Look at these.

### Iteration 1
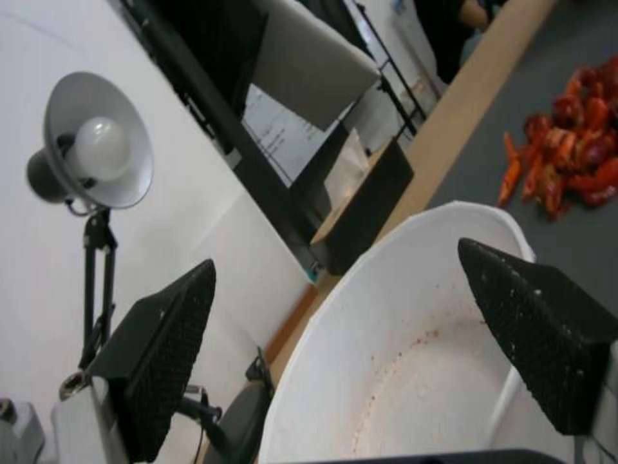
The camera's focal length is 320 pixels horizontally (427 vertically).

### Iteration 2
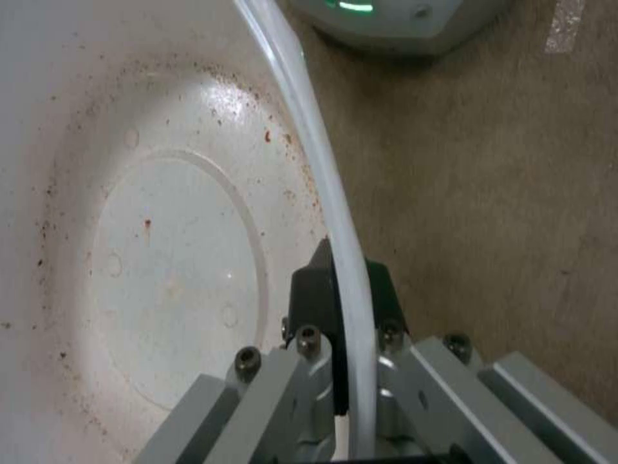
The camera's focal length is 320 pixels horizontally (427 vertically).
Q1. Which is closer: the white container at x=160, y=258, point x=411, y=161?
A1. The white container at x=160, y=258, I think.

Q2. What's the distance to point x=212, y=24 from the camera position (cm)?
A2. Estimated at 14.0 cm.

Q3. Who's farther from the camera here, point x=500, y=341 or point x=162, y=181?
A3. Farther: point x=500, y=341

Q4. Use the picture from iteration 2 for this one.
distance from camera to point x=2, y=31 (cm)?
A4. Close to 14.2 cm.

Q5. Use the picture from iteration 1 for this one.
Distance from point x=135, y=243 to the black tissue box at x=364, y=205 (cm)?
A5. Looks like 48.0 cm.

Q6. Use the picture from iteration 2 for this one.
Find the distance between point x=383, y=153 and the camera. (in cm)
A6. I'd say 71.4 cm.

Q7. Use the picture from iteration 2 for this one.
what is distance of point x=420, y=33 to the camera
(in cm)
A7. Around 52.9 cm.

